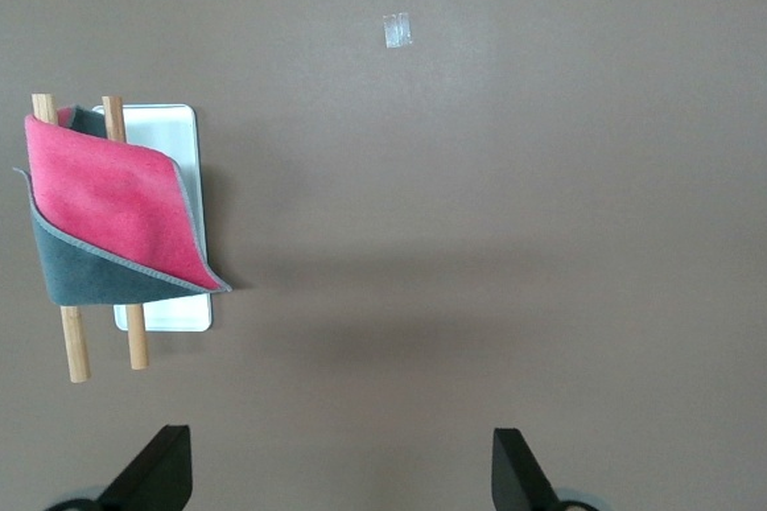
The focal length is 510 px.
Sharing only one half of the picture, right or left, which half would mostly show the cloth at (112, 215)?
left
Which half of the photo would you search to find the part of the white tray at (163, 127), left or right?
left
